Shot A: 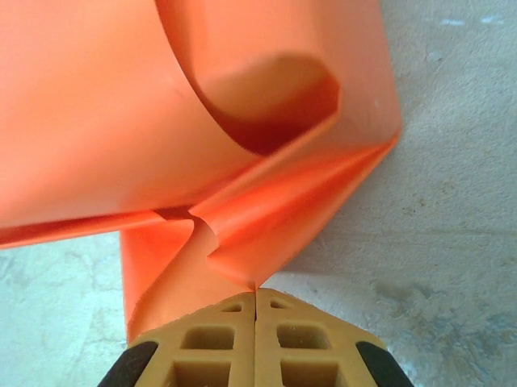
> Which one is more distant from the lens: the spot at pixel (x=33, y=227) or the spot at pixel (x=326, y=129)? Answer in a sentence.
Between the spot at pixel (x=33, y=227) and the spot at pixel (x=326, y=129), the object deeper in the scene is the spot at pixel (x=33, y=227).
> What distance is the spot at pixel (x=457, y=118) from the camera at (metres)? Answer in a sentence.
The picture puts the spot at pixel (x=457, y=118) at a depth of 0.094 m.
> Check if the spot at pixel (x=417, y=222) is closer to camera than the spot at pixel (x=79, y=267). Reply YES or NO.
YES.
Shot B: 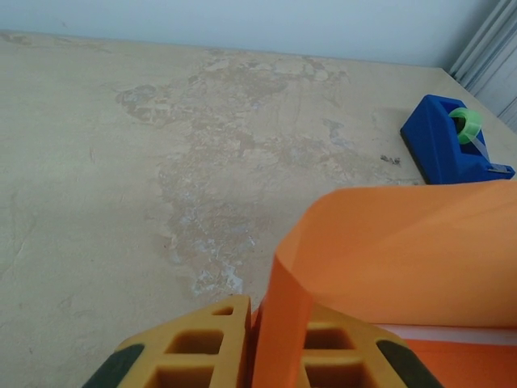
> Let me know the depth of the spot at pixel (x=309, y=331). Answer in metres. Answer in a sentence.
The spot at pixel (x=309, y=331) lies at roughly 0.071 m from the camera.
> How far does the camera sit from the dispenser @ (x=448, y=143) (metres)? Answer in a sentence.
The dispenser @ (x=448, y=143) has a depth from the camera of 0.380 m.
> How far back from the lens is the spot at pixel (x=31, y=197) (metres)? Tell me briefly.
The depth of the spot at pixel (x=31, y=197) is 0.271 m.
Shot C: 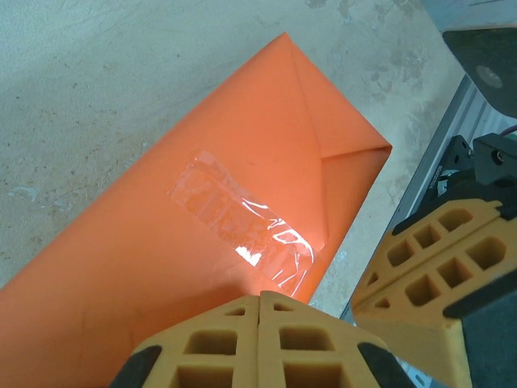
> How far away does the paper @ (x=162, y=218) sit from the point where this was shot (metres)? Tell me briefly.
The paper @ (x=162, y=218) appears at a camera distance of 0.083 m.
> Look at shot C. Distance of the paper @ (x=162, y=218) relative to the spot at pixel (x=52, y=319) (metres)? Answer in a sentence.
A straight line from the spot at pixel (x=52, y=319) to the paper @ (x=162, y=218) would be 0.033 m long.
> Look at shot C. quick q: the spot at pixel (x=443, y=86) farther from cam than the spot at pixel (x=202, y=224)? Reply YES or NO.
YES.
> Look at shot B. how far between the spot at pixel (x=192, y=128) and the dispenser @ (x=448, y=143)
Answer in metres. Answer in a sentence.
The spot at pixel (x=192, y=128) and the dispenser @ (x=448, y=143) are 0.311 m apart.
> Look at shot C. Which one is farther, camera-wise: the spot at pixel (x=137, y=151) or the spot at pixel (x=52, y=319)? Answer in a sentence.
Checking the spot at pixel (x=137, y=151) against the spot at pixel (x=52, y=319), the farther from the camera turns out to be the spot at pixel (x=137, y=151).
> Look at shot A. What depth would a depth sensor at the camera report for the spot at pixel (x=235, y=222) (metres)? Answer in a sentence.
The z-distance from the camera to the spot at pixel (x=235, y=222) is 0.098 m.
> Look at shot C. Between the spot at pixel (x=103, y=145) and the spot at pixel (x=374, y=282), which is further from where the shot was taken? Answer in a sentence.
Checking the spot at pixel (x=374, y=282) against the spot at pixel (x=103, y=145), the farther from the camera turns out to be the spot at pixel (x=103, y=145).
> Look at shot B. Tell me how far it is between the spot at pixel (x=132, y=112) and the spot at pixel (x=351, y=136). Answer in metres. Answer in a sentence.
The direct distance between the spot at pixel (x=132, y=112) and the spot at pixel (x=351, y=136) works out to 0.288 m.
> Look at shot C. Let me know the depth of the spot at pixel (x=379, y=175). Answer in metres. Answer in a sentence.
The spot at pixel (x=379, y=175) lies at roughly 0.364 m from the camera.
